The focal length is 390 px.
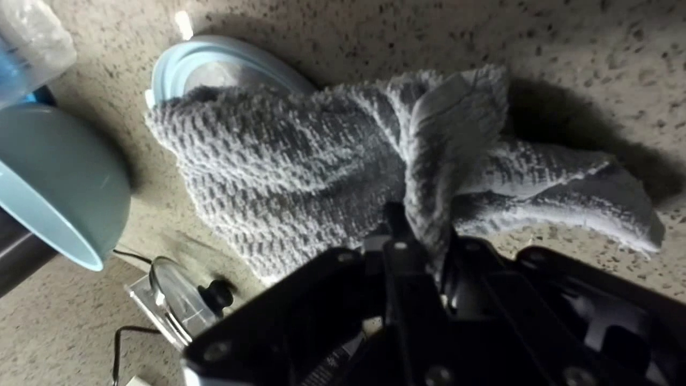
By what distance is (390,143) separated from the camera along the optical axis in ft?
0.531

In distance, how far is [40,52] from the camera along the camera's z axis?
0.331 meters

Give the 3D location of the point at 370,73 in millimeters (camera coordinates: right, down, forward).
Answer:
(13, -64, 206)

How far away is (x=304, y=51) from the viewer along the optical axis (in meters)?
0.218

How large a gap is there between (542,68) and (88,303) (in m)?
0.843

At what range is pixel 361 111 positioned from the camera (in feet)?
0.539

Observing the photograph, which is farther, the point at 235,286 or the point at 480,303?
the point at 235,286

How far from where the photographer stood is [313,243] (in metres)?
0.178

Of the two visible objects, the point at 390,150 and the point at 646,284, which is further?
the point at 646,284

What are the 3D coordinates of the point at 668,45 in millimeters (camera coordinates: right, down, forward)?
(111, -52, 136)

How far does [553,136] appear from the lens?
179 mm

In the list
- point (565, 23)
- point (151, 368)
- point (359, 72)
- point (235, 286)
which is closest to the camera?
point (565, 23)

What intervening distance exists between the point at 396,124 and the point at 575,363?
0.346ft

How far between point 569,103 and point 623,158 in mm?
34

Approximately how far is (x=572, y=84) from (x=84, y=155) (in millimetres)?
419

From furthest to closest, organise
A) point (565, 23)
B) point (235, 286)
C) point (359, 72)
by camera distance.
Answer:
point (235, 286), point (359, 72), point (565, 23)

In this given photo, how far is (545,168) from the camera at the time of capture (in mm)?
156

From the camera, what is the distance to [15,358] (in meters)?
0.671

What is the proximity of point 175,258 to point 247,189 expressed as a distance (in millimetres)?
503

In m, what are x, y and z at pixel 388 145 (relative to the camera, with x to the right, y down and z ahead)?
(0.018, -0.020, 0.164)

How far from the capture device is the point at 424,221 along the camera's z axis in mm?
133

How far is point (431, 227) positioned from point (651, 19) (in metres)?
0.103
